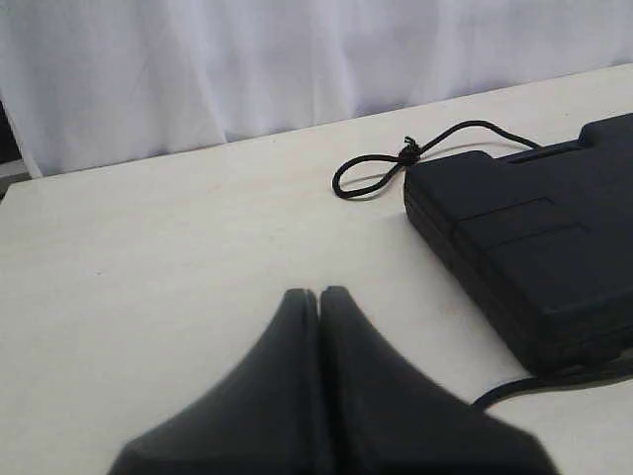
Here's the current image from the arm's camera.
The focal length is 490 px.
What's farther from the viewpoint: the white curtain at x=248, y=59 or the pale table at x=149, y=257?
the white curtain

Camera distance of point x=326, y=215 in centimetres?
49.2 cm

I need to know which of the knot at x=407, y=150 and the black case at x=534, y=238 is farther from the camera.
the knot

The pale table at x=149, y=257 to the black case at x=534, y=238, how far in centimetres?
33.2 cm

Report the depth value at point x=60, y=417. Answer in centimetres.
32.1 cm

